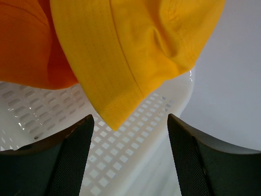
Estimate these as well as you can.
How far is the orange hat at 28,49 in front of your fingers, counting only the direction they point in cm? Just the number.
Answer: 1.1
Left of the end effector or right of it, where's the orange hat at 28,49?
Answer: left
